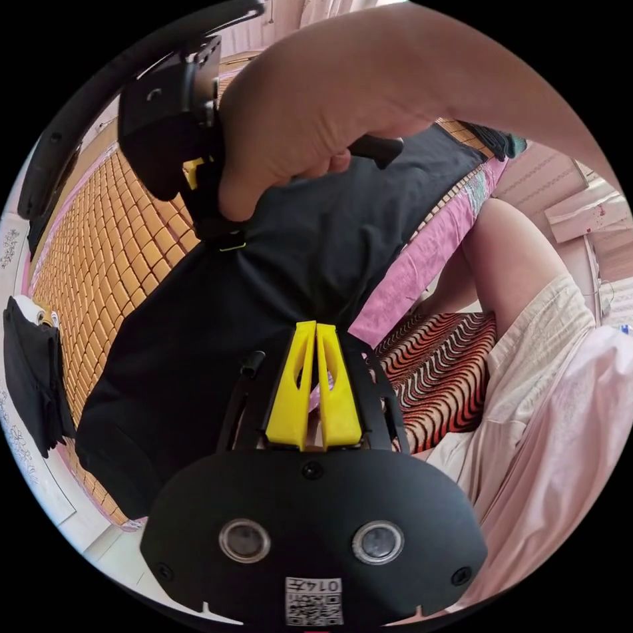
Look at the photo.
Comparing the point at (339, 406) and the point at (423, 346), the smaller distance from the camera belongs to the point at (339, 406).
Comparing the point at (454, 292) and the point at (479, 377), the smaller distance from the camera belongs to the point at (479, 377).
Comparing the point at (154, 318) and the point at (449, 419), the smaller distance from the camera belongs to the point at (154, 318).
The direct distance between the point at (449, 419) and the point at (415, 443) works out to 6 cm.
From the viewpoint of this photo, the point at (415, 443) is 17 cm away.
